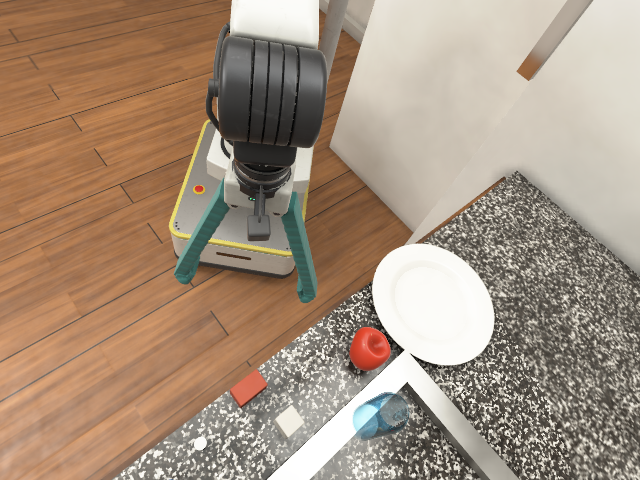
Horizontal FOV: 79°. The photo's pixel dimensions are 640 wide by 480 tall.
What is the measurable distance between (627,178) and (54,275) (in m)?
1.920

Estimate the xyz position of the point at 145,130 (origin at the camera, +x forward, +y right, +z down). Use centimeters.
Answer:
(205.0, -91.7, -57.6)

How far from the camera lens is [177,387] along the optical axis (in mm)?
1459

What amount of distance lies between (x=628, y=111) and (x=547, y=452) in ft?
2.309

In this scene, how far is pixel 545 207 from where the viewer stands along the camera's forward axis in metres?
1.018

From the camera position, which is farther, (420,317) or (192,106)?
(192,106)

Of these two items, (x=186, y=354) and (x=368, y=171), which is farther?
(x=368, y=171)

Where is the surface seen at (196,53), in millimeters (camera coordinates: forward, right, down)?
(2445, -774, -1169)

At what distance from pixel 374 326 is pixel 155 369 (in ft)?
3.534

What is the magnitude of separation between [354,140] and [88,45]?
1671mm

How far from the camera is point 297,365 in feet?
2.235

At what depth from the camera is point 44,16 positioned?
233.5 centimetres

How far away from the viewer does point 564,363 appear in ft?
2.599

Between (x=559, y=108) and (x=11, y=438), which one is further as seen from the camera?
(x=11, y=438)

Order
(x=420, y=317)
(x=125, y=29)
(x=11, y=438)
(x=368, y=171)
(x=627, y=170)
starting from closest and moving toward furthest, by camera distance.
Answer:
(x=420, y=317) < (x=627, y=170) < (x=11, y=438) < (x=368, y=171) < (x=125, y=29)

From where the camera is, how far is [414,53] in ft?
5.084

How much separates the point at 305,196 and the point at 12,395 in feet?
4.193

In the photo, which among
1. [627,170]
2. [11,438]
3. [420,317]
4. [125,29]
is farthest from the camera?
[125,29]

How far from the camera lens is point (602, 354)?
0.822m

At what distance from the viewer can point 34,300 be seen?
151.2 centimetres

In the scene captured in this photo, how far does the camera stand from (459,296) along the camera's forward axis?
817 mm

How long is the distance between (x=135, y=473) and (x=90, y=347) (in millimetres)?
1093

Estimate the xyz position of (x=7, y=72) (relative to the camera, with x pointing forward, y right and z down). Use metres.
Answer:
(2.060, -1.650, -0.885)
